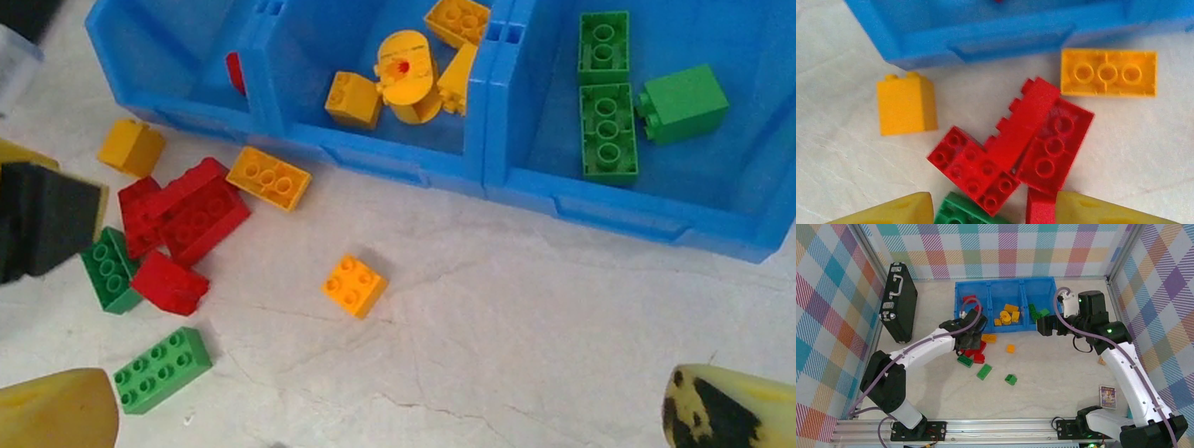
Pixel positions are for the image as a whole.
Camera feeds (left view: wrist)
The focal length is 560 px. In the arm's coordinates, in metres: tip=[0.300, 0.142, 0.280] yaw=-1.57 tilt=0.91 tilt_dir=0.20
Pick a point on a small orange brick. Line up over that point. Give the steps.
Small orange brick: at (355, 283)
Where the gripper would land: (501, 426)
Offset right in the image ≈ -0.085 m
Offset up in the image ≈ 0.088 m
Image right, in the arm's axes = (cos(yaw), sin(yaw)) = (cos(-1.57), sin(-1.57)) = (0.001, -1.000)
Image up, in the arm's axes = (-sin(yaw), cos(yaw)) = (1.000, 0.001)
Move = offset right × image right + offset up × image up = -0.085 × (0.001, -1.000) + 0.088 × (1.000, 0.001) = (0.088, 0.085) m
Goal = tip + move = (0.300, 0.142) + (0.088, 0.085) = (0.388, 0.227) m
Length of the move = √(0.088² + 0.085²) = 0.122 m
Lined up before moving (within 0.02 m)? 0.122 ≥ 0.02, so no
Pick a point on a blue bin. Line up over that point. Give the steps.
Blue bin: at (642, 218)
Where the gripper would land: (501, 426)
Offset right in the image ≈ 0.090 m
Offset up in the image ≈ 0.103 m
Image right, in the arm's axes = (cos(yaw), sin(yaw)) = (cos(-1.57), sin(-1.57)) = (0.001, -1.000)
Image up, in the arm's axes = (-sin(yaw), cos(yaw)) = (1.000, 0.001)
Move = offset right × image right + offset up × image up = 0.090 × (0.001, -1.000) + 0.103 × (1.000, 0.001) = (0.103, -0.090) m
Goal = tip + move = (0.300, 0.142) + (0.103, -0.090) = (0.403, 0.052) m
Length of the move = √(0.103² + (-0.090)²) = 0.137 m
Lined up before moving (within 0.02 m)? 0.137 ≥ 0.02, so no
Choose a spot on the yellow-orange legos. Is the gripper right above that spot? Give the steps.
Yellow-orange legos: at (458, 17)
Where the gripper would land: (501, 426)
Offset right in the image ≈ -0.003 m
Offset up in the image ≈ 0.282 m
Image right, in the arm's axes = (cos(yaw), sin(yaw)) = (cos(-1.57), sin(-1.57)) = (0.001, -1.000)
Image up, in the arm's axes = (-sin(yaw), cos(yaw)) = (1.000, 0.001)
Move = offset right × image right + offset up × image up = -0.003 × (0.001, -1.000) + 0.282 × (1.000, 0.001) = (0.282, 0.003) m
Goal = tip + move = (0.300, 0.142) + (0.282, 0.003) = (0.582, 0.145) m
Length of the move = √(0.282² + 0.003²) = 0.282 m
Lined up (within 0.02 m)? 0.282 ≥ 0.02, so no
